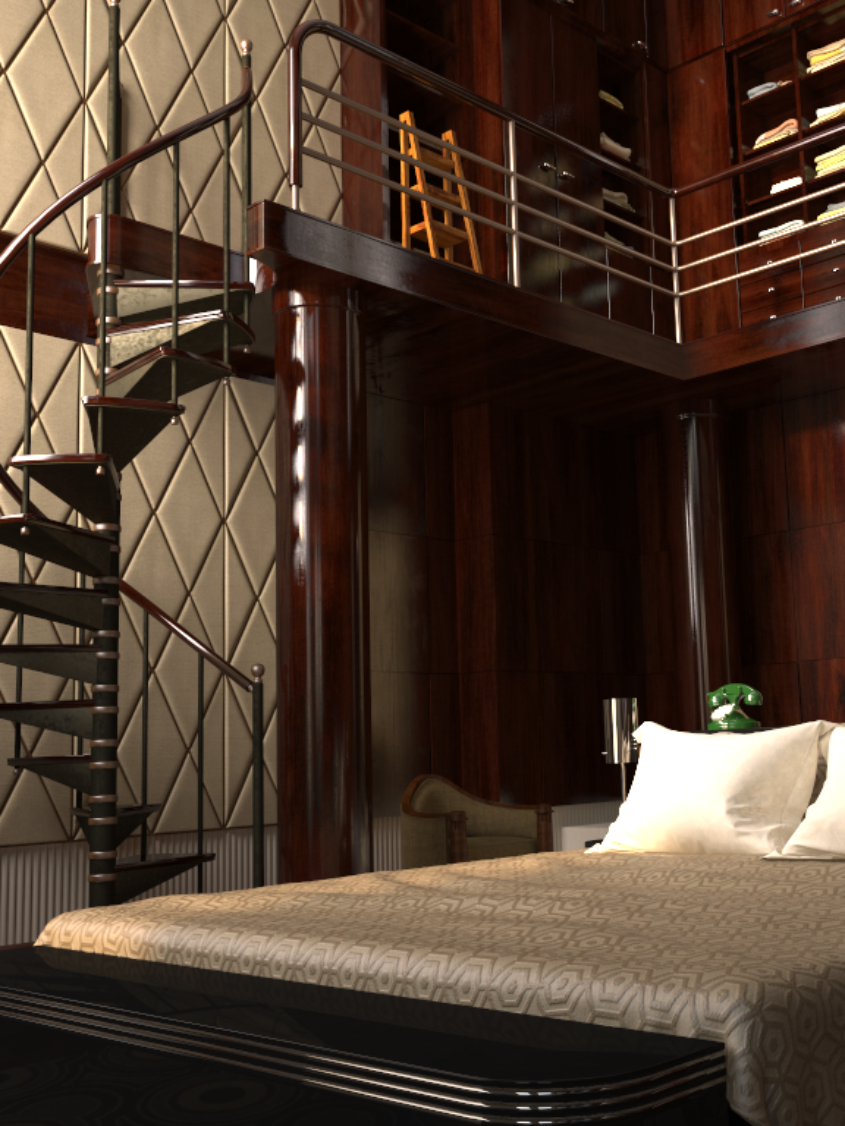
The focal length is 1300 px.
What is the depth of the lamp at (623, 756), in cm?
368.4
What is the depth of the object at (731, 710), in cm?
375.0
